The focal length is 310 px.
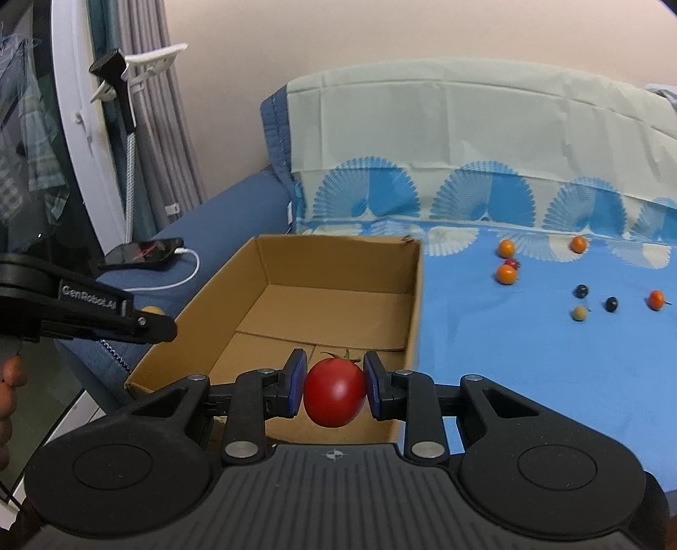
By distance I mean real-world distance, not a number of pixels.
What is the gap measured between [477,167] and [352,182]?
310 millimetres

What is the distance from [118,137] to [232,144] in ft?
1.347

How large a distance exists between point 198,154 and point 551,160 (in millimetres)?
1157

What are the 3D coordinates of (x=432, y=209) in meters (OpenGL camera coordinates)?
(0.232, 0.178, -0.727)

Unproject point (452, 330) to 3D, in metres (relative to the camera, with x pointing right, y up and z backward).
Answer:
(0.183, -0.073, -0.468)

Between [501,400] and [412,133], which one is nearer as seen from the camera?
[501,400]

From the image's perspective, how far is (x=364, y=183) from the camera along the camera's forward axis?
0.748 meters

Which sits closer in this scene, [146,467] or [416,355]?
[146,467]

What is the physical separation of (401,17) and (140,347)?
0.958m

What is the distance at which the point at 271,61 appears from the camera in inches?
31.40

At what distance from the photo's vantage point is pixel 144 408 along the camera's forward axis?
7.0 centimetres

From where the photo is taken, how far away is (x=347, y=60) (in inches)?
29.23

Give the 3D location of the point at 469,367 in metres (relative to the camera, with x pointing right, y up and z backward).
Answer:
(0.184, -0.116, -0.401)

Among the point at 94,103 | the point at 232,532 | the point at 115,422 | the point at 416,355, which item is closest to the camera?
the point at 232,532

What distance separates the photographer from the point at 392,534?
0.117 ft

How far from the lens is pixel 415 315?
31.9 centimetres

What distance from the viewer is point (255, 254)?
535 millimetres

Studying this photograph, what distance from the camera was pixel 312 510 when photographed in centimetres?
4.1

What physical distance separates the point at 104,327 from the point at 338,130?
2.370ft

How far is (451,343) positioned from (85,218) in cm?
126.5

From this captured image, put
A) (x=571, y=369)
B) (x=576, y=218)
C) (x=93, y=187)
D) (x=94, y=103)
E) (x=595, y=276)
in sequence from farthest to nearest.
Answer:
1. (x=93, y=187)
2. (x=94, y=103)
3. (x=576, y=218)
4. (x=595, y=276)
5. (x=571, y=369)

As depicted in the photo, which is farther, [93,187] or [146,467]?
[93,187]

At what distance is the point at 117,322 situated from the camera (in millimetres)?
128
